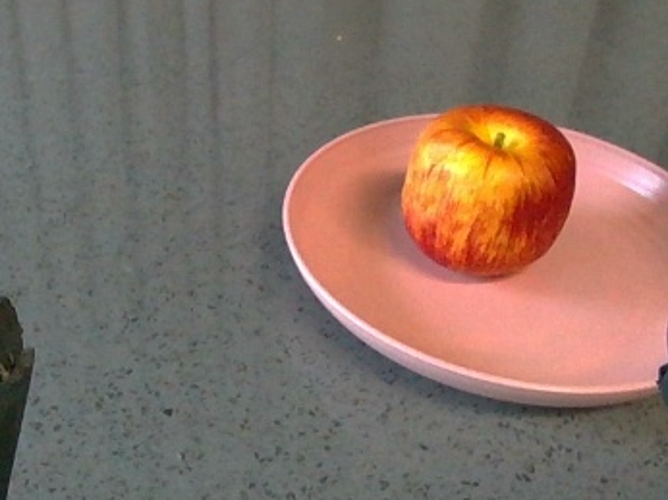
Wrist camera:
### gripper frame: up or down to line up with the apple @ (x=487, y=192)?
Move the gripper down.

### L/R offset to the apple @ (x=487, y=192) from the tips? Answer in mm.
Something like 79 millimetres right.

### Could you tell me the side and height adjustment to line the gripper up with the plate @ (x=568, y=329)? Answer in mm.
Translate 115 millimetres right and 150 millimetres down.

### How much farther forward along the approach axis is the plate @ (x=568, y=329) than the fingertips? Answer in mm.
Close to 154 millimetres.

